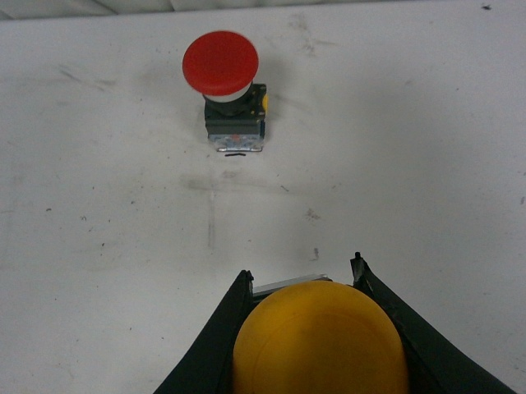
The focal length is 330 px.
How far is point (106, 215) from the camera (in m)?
0.220
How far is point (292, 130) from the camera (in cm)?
23.0
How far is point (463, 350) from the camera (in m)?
0.181
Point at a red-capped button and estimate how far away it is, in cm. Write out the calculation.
Pixel: (219, 61)
Opposite edges: (182, 63), (257, 63)
Apparent size = 257 − 182 = 75 px
Physical size ≈ 3.7 cm
Depth = focal length × physical size / apparent size = 330 × 3.7 / 75 = 16.3 cm
